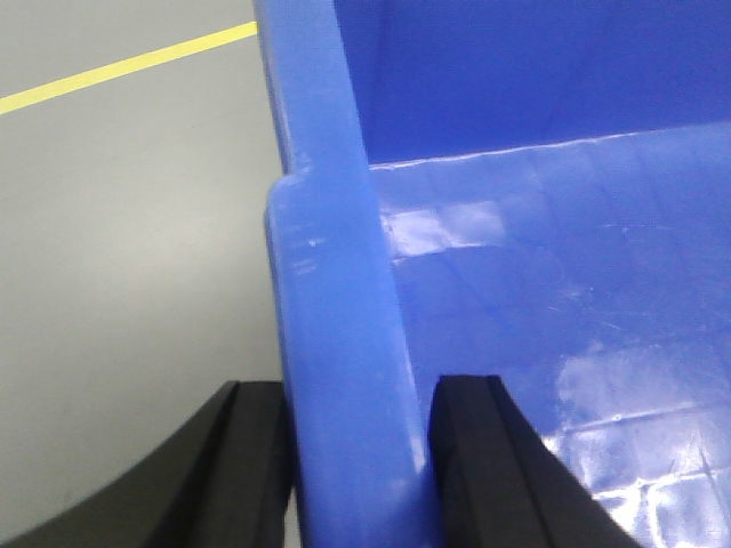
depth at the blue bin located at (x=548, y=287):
291 mm.
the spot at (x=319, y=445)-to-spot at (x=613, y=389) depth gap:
188 mm.
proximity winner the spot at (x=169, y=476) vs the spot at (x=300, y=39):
The spot at (x=169, y=476).
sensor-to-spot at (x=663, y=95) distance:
298 mm.
